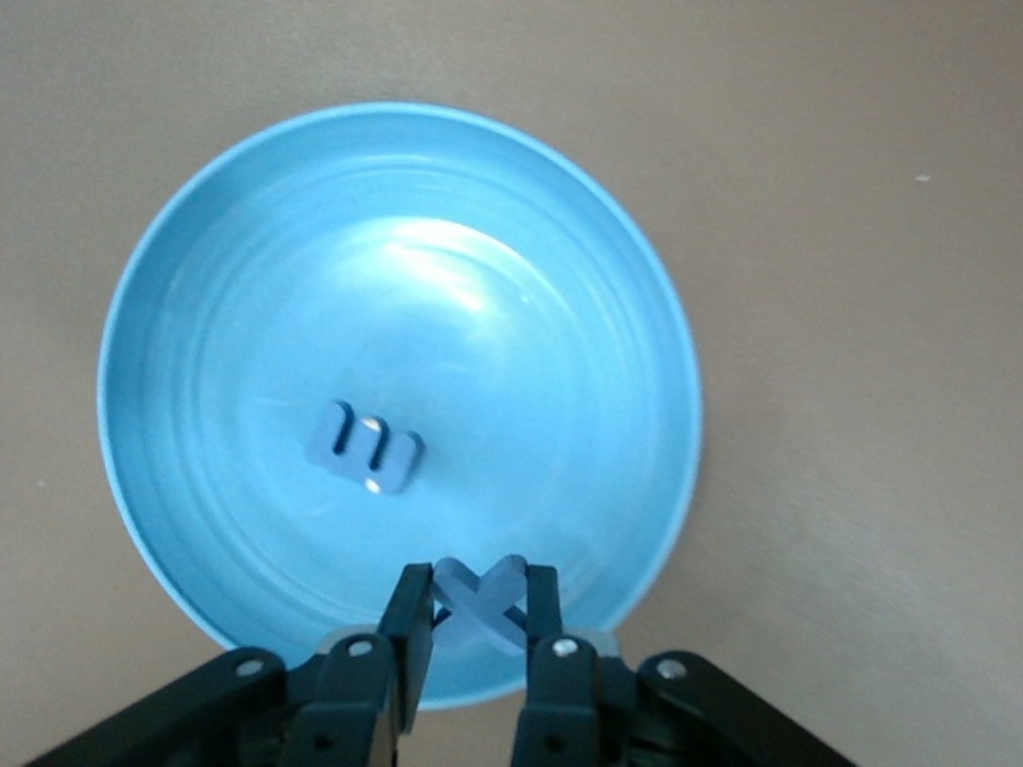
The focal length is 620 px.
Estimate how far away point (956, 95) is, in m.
0.204
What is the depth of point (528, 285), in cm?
21.3
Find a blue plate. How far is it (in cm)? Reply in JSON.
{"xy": [406, 262], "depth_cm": 21.6}
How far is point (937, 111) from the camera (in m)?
0.204
